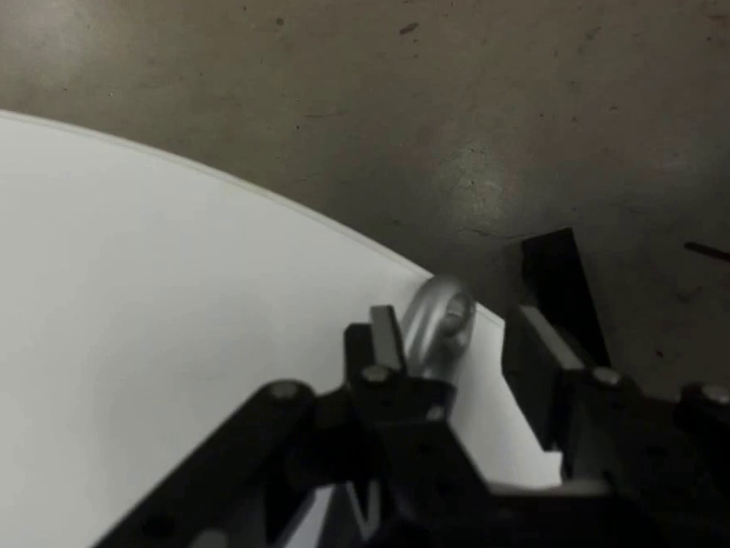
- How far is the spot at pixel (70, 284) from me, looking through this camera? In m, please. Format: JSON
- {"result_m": 0.212}
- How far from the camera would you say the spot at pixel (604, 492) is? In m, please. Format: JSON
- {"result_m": 0.100}
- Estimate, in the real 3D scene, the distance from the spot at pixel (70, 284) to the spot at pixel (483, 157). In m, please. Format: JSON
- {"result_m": 0.824}
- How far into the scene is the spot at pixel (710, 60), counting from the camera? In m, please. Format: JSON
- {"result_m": 0.957}
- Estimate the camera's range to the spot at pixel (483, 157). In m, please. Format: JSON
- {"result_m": 0.962}
